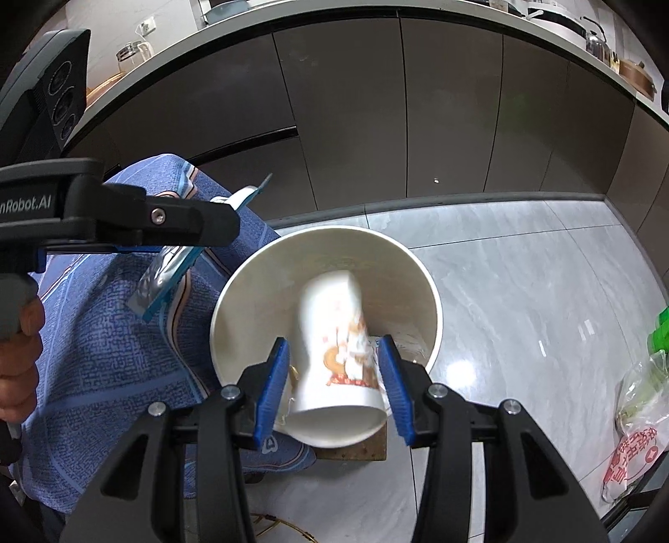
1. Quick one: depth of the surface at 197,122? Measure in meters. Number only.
0.595
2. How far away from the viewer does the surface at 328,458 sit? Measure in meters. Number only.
0.326
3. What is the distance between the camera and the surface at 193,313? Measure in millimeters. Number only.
193
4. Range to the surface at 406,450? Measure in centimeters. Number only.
48.8
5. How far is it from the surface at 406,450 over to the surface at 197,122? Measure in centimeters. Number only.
106.0
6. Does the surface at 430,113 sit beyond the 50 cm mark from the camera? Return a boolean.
true
